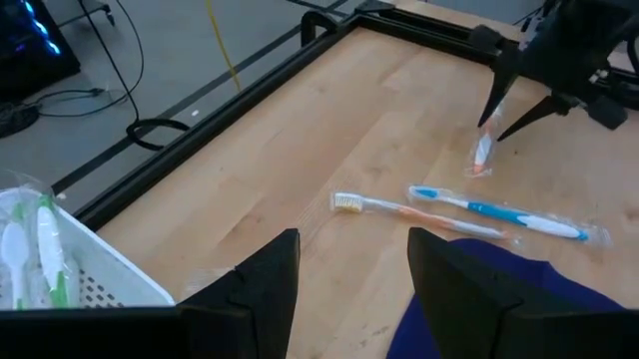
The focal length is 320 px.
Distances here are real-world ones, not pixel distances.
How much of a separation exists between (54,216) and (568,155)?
53.9 centimetres

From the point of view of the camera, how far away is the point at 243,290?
0.211 feet

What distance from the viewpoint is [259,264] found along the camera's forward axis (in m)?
0.08

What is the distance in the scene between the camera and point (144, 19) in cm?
248.1

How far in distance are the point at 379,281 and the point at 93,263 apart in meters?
0.24

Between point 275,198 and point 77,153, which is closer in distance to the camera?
point 275,198

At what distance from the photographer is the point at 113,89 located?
6.229 ft

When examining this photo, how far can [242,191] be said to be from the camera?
0.36 metres

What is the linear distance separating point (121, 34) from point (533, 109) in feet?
9.13

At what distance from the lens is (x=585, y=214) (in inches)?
13.62

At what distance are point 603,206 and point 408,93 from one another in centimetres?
27.4

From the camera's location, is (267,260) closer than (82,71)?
Yes

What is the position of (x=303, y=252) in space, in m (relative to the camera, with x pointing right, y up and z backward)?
(-0.018, -0.068, -0.313)

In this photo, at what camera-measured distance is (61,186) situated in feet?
4.59

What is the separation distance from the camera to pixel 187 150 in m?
0.39

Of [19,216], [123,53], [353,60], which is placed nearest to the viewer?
[19,216]

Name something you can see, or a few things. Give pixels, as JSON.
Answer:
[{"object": "clear wrapper", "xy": [499, 211]}]

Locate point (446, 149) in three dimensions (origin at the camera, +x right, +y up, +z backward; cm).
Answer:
(15.8, 4.2, -40.8)
